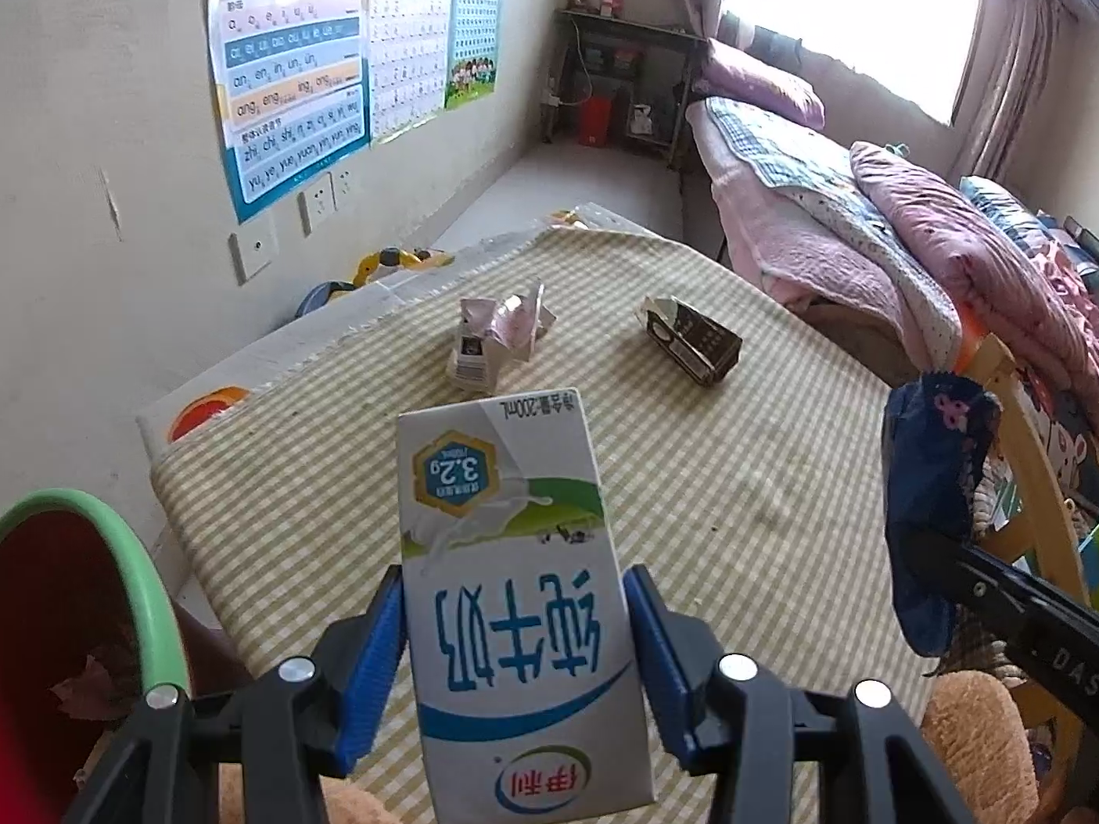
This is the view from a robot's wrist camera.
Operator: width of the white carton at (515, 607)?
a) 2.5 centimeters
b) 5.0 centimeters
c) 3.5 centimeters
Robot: b
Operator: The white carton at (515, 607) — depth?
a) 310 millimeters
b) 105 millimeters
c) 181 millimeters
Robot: b
